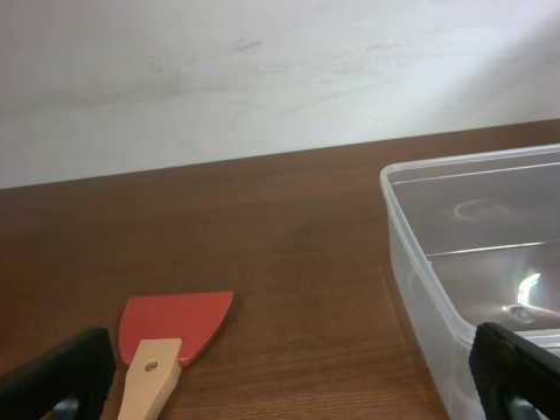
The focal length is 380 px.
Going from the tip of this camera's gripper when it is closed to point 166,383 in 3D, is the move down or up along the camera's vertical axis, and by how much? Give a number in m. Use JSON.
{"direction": "down", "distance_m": 0.088}

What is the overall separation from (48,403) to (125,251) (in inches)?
15.47

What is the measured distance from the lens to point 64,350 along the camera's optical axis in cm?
7.9

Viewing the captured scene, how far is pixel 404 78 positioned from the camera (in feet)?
1.847

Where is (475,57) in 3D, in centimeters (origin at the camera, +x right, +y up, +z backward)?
(29.0, 22.6, -54.8)

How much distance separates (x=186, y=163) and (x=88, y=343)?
1.845 ft

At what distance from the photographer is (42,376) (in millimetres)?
71

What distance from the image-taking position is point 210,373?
28.7cm

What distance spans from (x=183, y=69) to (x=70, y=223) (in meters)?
0.266

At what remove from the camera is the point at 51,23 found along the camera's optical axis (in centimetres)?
53.3

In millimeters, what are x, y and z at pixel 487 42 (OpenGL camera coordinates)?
(303, 245, -538)

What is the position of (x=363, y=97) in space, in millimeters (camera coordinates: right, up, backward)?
(128, 173, -576)

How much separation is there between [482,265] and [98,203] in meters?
0.501

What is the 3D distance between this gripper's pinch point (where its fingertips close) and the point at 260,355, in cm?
21.5

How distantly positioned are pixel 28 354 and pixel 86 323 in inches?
1.91

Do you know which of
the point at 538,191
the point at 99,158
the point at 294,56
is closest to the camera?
the point at 538,191

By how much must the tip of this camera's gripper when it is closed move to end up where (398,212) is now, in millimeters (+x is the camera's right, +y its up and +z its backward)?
(79, 32, -164)

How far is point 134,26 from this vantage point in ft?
1.743

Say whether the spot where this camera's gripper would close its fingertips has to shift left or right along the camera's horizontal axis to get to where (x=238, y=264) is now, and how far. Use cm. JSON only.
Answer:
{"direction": "left", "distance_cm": 4.5}

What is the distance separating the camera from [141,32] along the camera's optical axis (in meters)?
0.535

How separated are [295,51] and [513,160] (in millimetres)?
347

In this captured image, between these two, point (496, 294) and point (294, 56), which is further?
point (294, 56)

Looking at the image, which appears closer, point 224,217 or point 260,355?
point 260,355

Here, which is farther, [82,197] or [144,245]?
[82,197]

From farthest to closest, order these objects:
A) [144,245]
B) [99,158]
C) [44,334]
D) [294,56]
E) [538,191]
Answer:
[99,158] → [294,56] → [144,245] → [44,334] → [538,191]

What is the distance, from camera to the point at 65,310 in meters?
0.370

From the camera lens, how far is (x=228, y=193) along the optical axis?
528 millimetres
